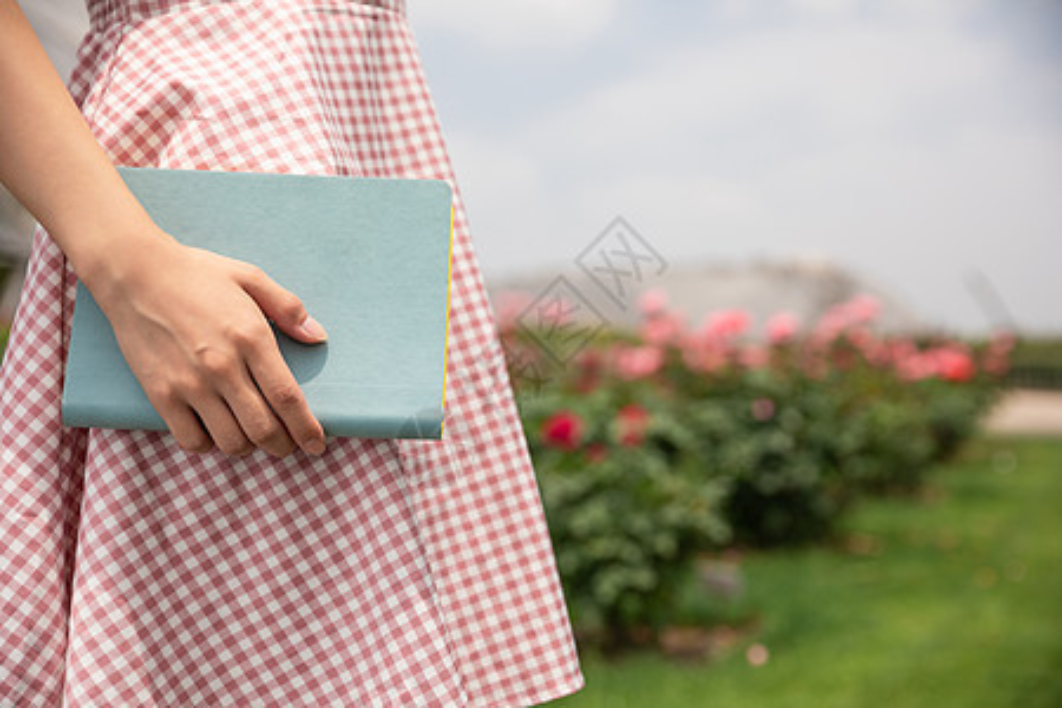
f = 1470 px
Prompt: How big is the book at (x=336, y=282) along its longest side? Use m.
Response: 0.210m

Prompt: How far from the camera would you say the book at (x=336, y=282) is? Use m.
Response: 0.826m

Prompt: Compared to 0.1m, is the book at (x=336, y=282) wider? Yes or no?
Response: Yes

